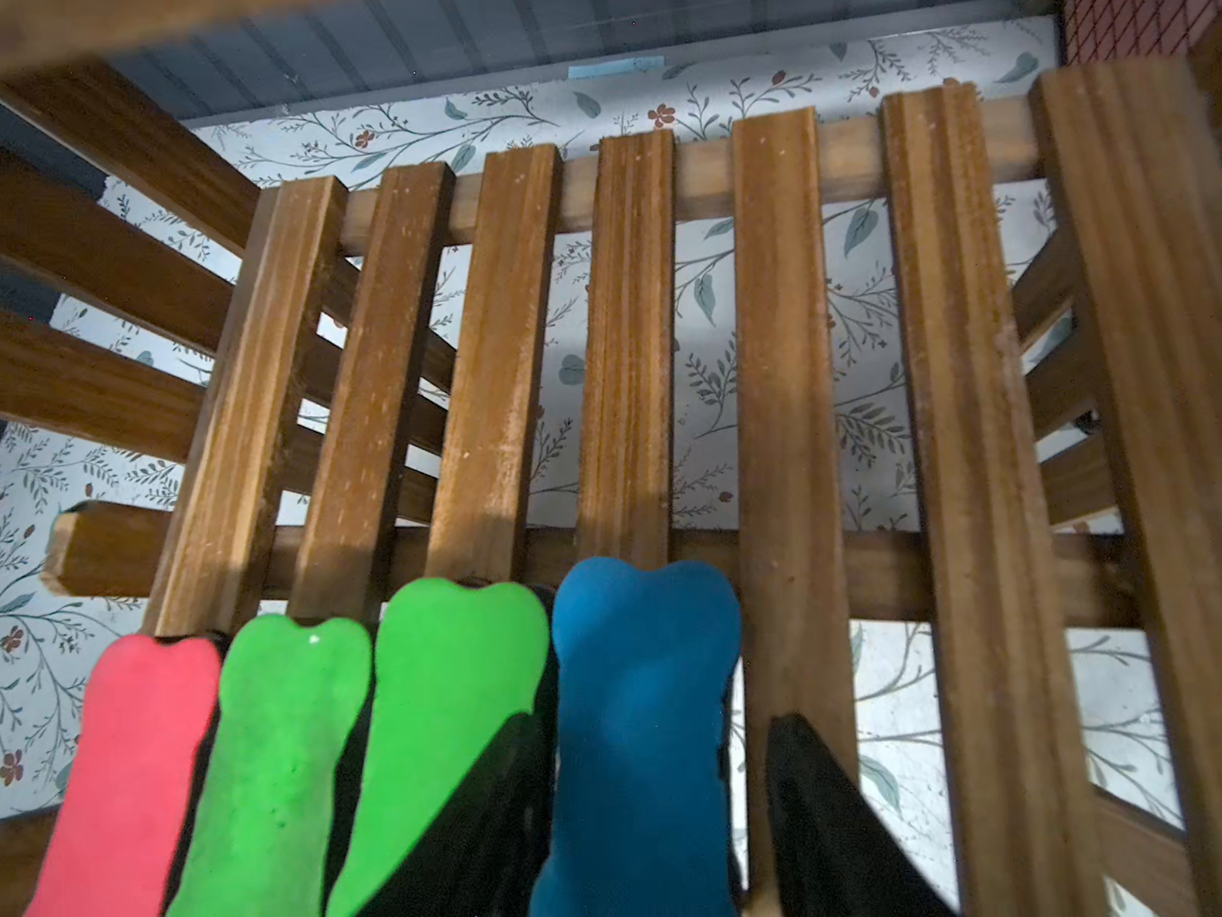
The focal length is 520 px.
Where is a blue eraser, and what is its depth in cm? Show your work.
Pixel: (638, 714)
Endpoints: (558, 737), (726, 738)
Size in the image = √((726 − 558)² + (738 − 737)²) = 168 px
Real size ≈ 3.2 cm
Distance from the camera = focal length × real size / size in the image = 520 × 3.2 / 168 = 9.9 cm
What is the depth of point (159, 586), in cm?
14.9
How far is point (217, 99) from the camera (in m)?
0.46
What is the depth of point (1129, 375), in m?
0.12
